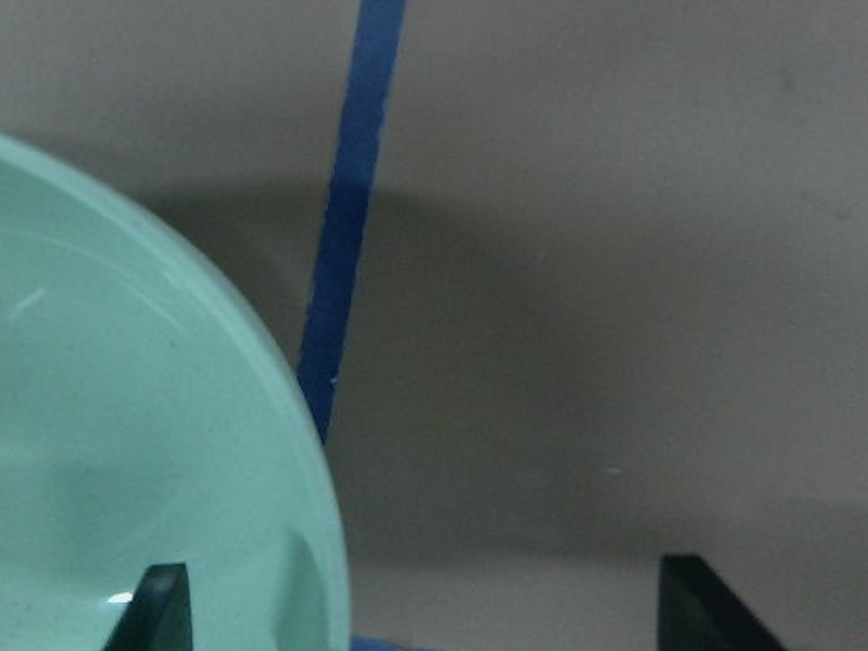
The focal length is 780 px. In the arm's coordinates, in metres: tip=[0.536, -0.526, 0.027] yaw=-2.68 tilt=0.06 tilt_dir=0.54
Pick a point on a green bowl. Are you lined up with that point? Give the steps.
Green bowl: at (62, 412)
Spot straight below the gripper: (418, 523)
Gap right in the picture ≈ -0.081 m
Gap up in the picture ≈ 0.029 m
Picture right, in the arm's axes = (cos(yaw), sin(yaw)) = (cos(-2.68), sin(-2.68)) = (-0.895, -0.445)
Picture up, in the arm's axes = (-sin(yaw), cos(yaw)) = (0.445, -0.895)
Move = gap right · picture right + gap up · picture up = -0.081 · (-0.895, -0.445) + 0.029 · (0.445, -0.895) = (0.085, 0.010) m
New position = tip + move = (0.536, -0.526) + (0.085, 0.010) = (0.621, -0.516) m
Distance to move = √(0.085² + 0.010²) = 0.086 m
Lined up (within 0.02 m)? 0.086 ≥ 0.02, so no
